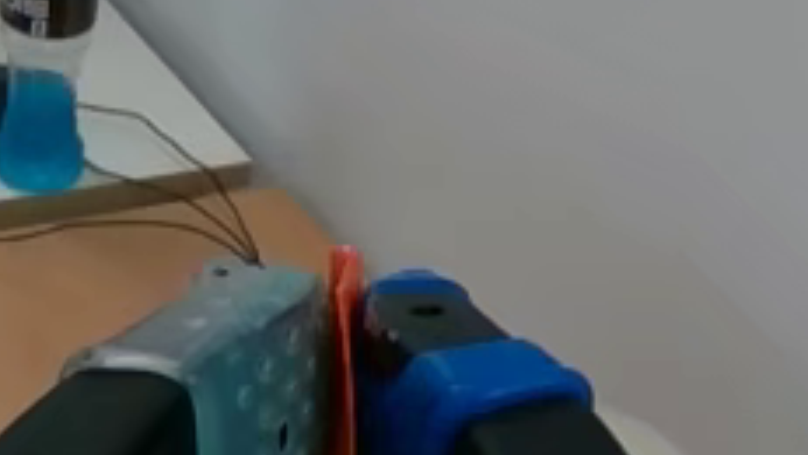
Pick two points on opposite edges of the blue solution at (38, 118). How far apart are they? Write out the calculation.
True size ≈ 9.1 cm
Edges: (38, 71), (38, 190)
Size in pixels = 190 - 71 = 119 px
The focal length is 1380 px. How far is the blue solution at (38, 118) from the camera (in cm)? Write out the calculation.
Distance from the camera = focal length * true size / size in pixels = 1380 * 9.1 / 119 = 105.5 cm
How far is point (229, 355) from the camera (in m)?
0.105
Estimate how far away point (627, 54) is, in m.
0.799
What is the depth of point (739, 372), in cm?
78.3
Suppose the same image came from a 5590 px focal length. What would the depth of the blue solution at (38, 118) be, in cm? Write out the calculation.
Distance from the camera = focal length * true size / size in pixels = 5590 * 9.1 / 119 = 427.5 cm
